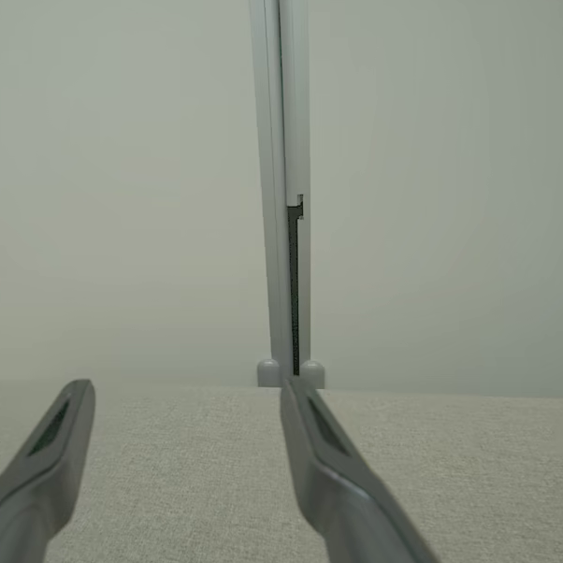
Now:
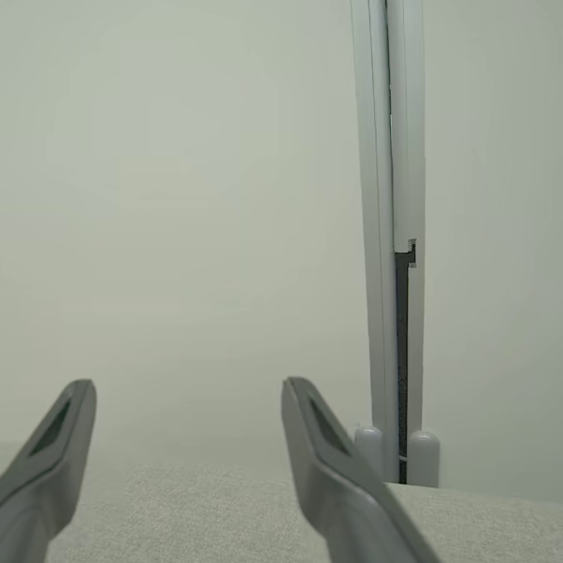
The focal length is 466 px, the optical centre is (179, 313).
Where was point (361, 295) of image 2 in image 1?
[261, 243]
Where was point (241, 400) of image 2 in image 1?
[159, 341]
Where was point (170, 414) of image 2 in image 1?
[94, 358]
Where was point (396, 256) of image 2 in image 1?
[287, 209]
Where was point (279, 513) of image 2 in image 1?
[186, 410]
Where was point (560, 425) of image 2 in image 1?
[415, 348]
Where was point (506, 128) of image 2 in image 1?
[376, 99]
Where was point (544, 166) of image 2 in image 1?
[405, 133]
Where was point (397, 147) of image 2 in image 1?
[291, 112]
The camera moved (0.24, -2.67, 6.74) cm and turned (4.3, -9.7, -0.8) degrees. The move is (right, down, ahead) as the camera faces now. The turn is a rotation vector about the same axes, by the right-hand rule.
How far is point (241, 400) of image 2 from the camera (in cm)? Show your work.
Match in image 1: (159, 341)
Lens distortion: small
Corrected for the turn = (159, 341) rotated by (-4.3, 9.7, 0.8) degrees = (238, 377)
Parallax in y = 377 − 400 = -23 px
Pixels from centre = 377 − 313 = 64 px
Depth = (focal length × move down − pixels from centre × move ahead) ÷ parallax = (466 × (-2.67) − 64 × 6.74) ÷ (-23) = (-1244.22 − 431.36) ÷ (-23) = -1675.58 ÷ (-23) = 72.9 cm
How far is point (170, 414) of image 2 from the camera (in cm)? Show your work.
Match in image 1: (94, 358)
Lens distortion: small
Corrected for the turn = (94, 358) rotated by (-4.3, 9.7, 0.8) degrees = (173, 392)
Parallax in y = 392 − 414 = -22 px
Pixels from centre = 392 − 313 = 79 px
Depth = (focal length × move down − pixels from centre × move ahead) ÷ parallax = (466 × (-2.67) − 79 × 6.74) ÷ (-22) = (-1244.22 − 532.46) ÷ (-22) = -1776.68 ÷ (-22) = 80.8 cm
